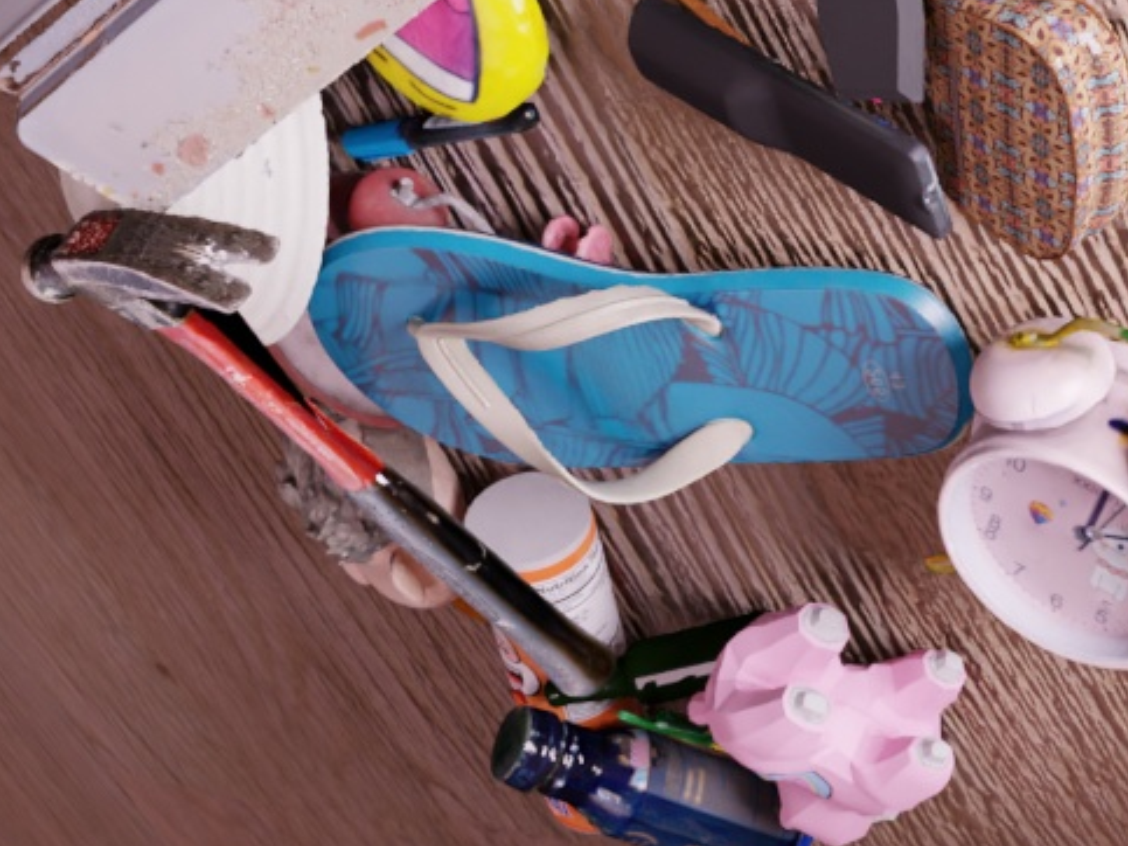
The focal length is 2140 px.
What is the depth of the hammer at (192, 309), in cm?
92.5
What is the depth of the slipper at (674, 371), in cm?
85.1
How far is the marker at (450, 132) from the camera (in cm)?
90.4
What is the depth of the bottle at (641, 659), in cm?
101.6
